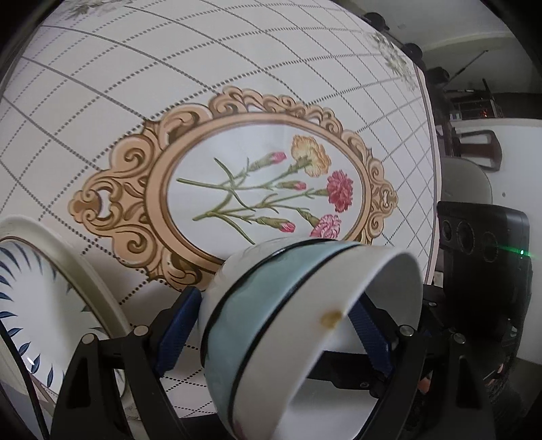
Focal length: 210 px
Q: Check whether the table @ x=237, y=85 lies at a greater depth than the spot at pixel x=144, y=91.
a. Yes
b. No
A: a
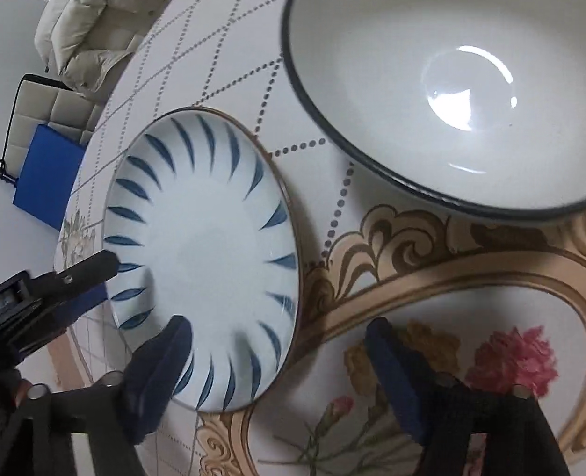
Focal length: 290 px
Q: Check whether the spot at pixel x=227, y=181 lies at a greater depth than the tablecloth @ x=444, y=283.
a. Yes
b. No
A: a
